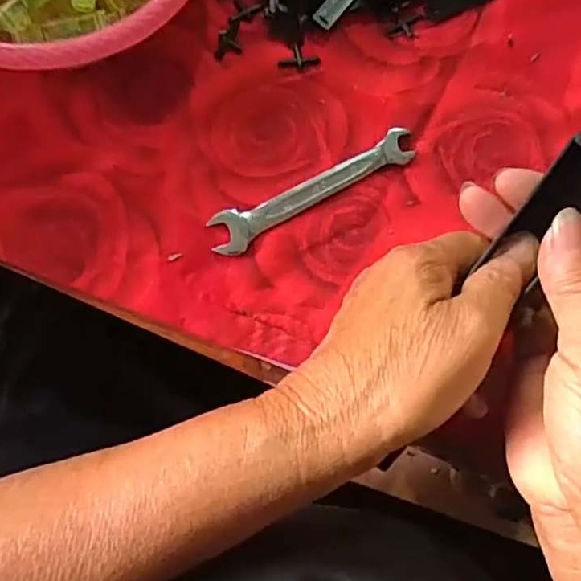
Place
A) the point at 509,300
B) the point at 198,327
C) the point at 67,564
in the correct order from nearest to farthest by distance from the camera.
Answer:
1. the point at 67,564
2. the point at 509,300
3. the point at 198,327

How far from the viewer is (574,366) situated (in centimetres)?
20.9

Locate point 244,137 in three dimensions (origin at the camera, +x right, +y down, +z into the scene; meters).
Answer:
(-0.024, -0.079, 0.314)

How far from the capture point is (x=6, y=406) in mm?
367

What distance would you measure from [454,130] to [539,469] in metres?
0.18

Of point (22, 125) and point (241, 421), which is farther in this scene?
point (22, 125)

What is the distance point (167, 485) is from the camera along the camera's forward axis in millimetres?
201

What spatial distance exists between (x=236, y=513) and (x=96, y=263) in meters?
0.15

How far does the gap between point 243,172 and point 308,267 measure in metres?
0.06

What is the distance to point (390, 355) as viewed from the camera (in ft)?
0.70

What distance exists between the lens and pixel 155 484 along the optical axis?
0.20m

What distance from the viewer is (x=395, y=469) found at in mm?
324

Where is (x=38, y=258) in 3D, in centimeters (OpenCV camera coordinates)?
(-12.3, -1.6, 29.4)

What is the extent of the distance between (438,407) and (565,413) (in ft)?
0.15

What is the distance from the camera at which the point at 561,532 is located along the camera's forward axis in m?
0.23

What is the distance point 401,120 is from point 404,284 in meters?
0.13

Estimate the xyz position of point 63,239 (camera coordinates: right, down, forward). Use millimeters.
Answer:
(-111, -25, 297)

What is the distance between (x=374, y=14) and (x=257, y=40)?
0.214 feet

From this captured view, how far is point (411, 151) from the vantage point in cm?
32.1

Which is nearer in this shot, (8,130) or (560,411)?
(560,411)

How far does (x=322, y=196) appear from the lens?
313 millimetres

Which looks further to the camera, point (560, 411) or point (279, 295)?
point (279, 295)

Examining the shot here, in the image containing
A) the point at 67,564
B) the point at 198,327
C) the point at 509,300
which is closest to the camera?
the point at 67,564
